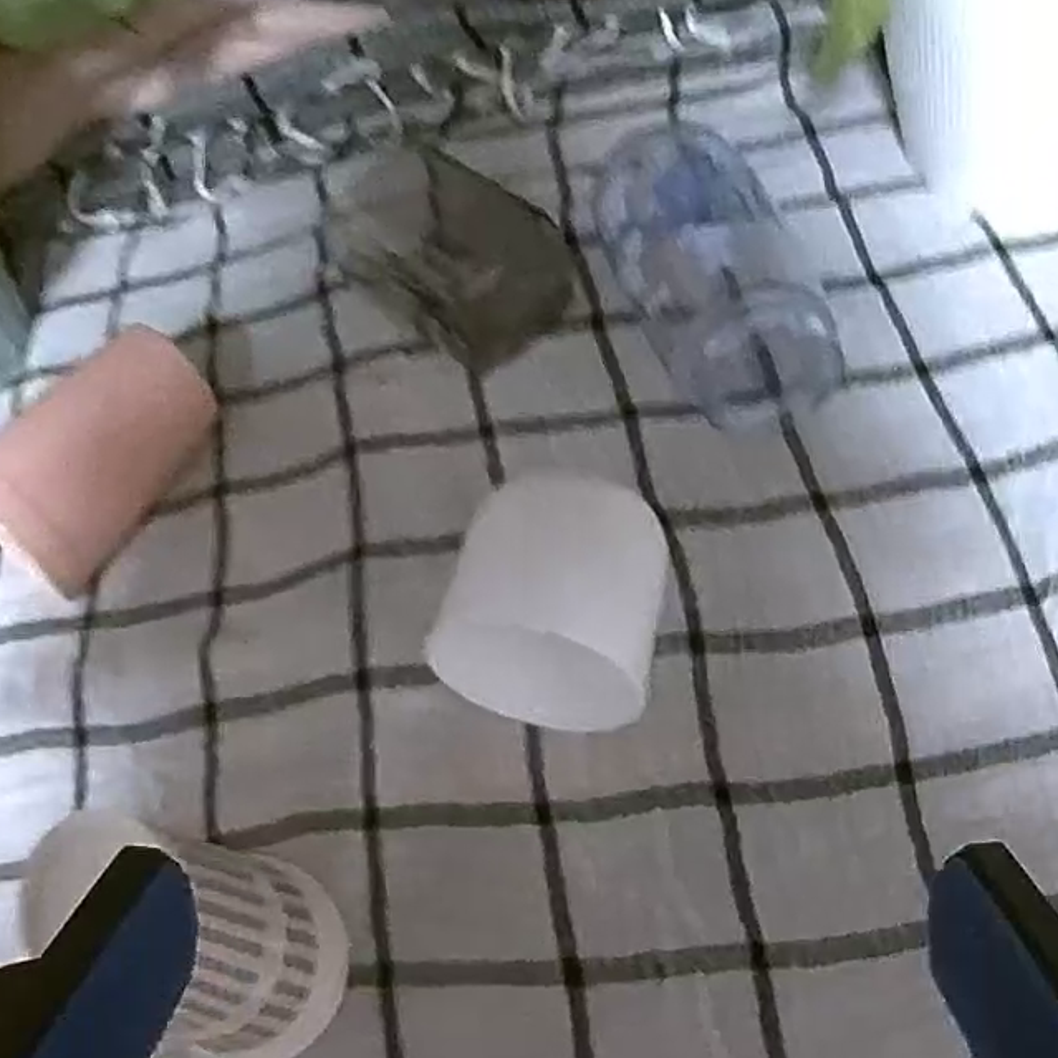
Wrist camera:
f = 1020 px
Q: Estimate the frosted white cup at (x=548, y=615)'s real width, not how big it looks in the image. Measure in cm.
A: 6.3 cm
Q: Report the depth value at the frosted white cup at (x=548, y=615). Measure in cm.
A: 28.6 cm
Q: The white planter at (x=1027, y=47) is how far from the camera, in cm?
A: 32.1 cm
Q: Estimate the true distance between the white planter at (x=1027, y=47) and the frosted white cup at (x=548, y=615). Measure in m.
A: 0.280 m
